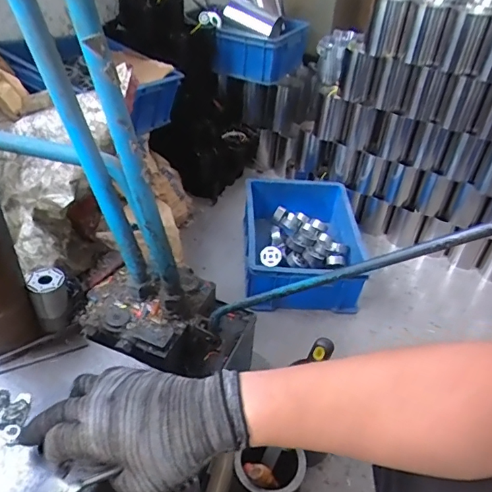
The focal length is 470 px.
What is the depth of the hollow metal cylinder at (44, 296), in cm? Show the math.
Edges: (40, 268), (61, 330)
Actual size: about 7.1 cm
Apparent size = sqrt((61 - 40)^2 + (330 - 268)^2) = 65 px
Distance from the camera = focal length * actual size / apparent size = 470 * 7.1 / 65 = 51.3 cm
